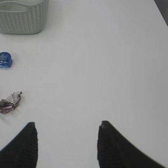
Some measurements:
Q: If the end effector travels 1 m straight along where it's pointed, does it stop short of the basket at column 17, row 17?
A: No
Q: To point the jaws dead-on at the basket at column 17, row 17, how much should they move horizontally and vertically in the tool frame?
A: Left by 0.113 m, then up by 0.031 m
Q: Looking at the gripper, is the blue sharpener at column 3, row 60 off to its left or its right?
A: Left
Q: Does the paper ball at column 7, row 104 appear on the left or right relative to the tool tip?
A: Left
